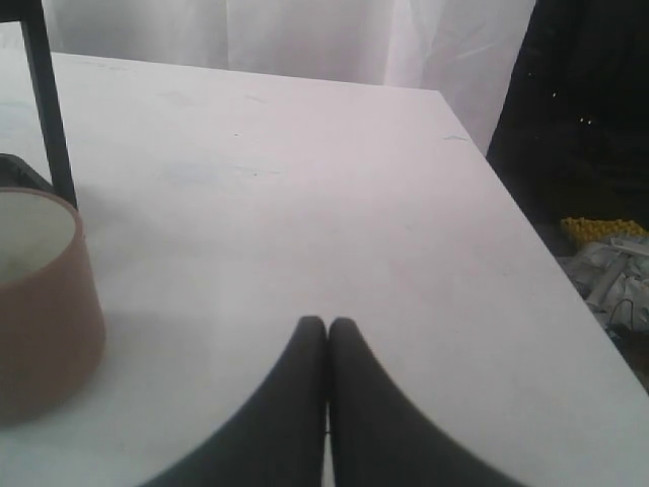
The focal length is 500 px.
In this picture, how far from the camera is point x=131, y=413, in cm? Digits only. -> 26.0
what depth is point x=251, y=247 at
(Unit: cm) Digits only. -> 38.3
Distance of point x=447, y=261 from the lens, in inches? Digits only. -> 15.6
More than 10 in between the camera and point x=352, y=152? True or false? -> true
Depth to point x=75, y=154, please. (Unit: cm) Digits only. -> 46.8
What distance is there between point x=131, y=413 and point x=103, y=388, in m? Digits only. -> 0.024
